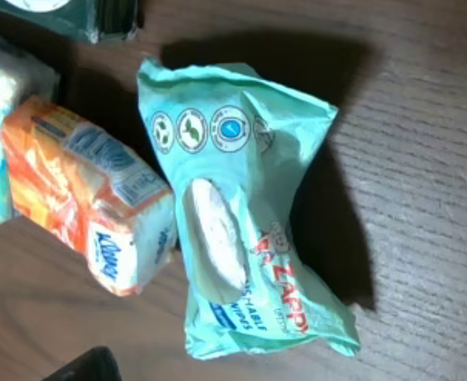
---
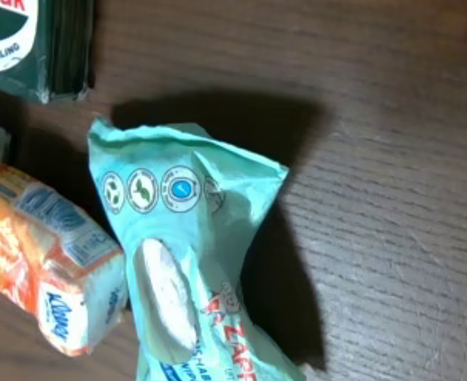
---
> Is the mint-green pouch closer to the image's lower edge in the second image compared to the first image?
yes
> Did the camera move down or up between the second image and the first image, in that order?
down
